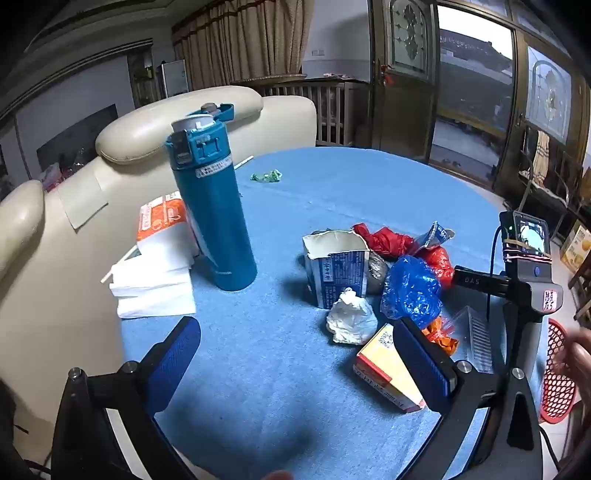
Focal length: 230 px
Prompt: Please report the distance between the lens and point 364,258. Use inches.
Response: It's roughly 9.1 inches from the lens.

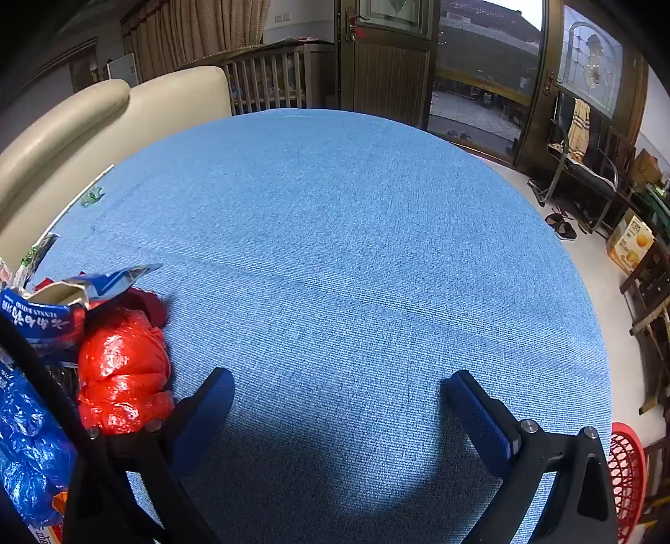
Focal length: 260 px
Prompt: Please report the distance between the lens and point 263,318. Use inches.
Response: It's roughly 5.7 inches from the lens.

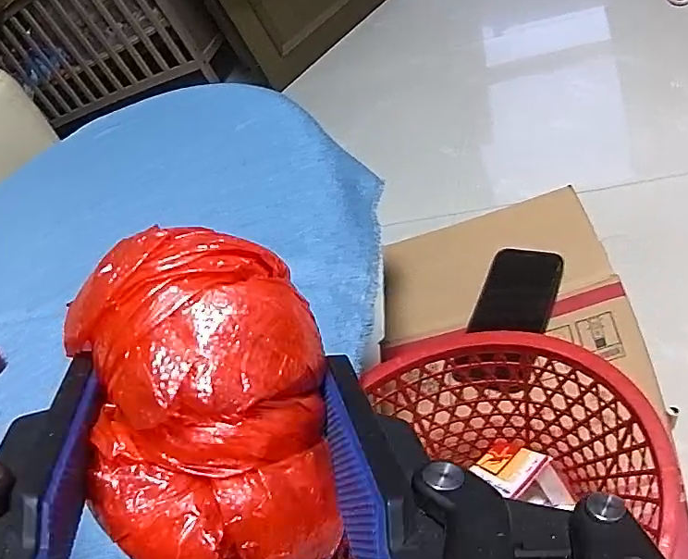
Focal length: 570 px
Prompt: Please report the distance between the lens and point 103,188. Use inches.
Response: It's roughly 25.0 inches from the lens.

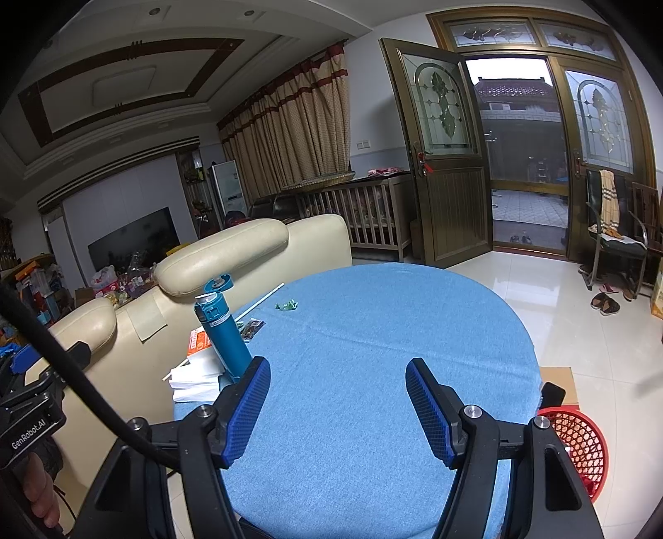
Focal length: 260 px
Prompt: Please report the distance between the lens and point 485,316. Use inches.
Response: It's roughly 21.3 inches from the lens.

